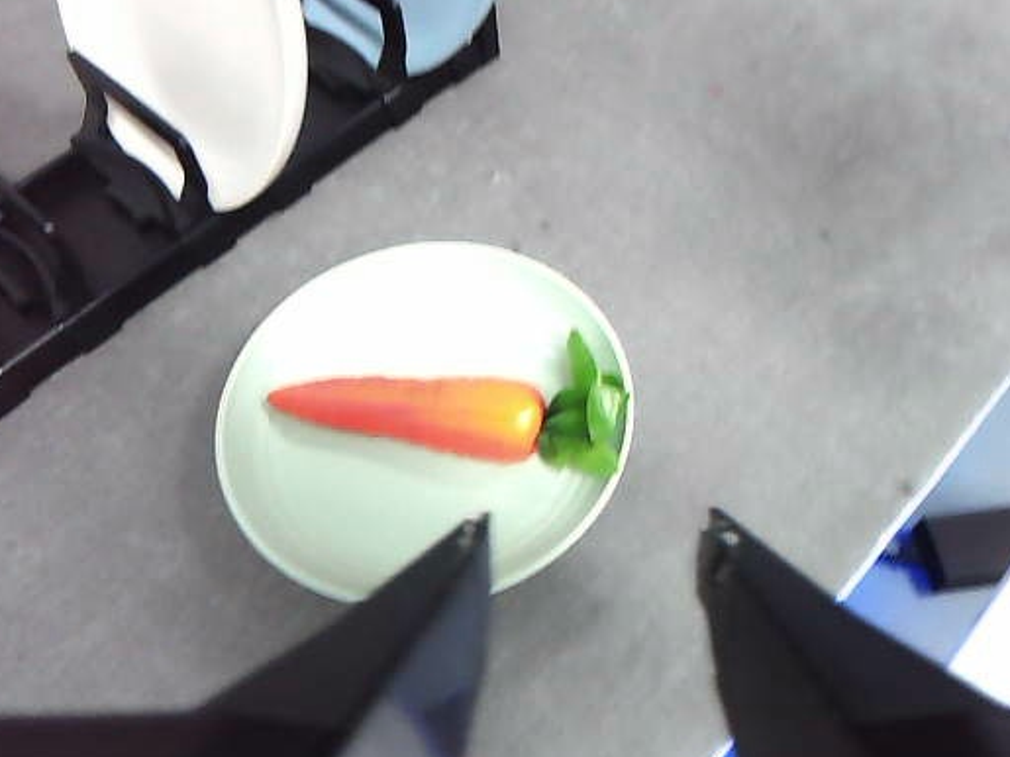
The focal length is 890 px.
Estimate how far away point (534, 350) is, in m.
0.46
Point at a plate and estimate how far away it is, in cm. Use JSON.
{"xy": [340, 506], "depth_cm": 42.3}
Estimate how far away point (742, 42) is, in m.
0.60
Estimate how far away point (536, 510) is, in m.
0.42
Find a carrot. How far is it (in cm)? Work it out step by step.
Position in the image: (489, 418)
Edges: (303, 384), (540, 427)
Apparent span = sqrt((540 - 303)^2 + (427 - 384)^2) = 241 px
Physical span: about 12.0 cm
Distance from the camera = focal length * physical span / apparent span = 890 * 12.0 / 241 = 44.3 cm
